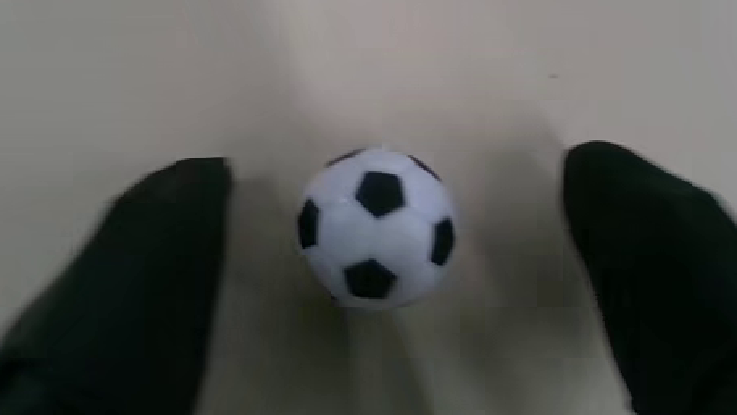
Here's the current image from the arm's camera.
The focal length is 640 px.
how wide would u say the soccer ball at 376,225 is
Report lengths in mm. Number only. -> 21
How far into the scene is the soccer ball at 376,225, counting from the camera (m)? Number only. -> 0.081
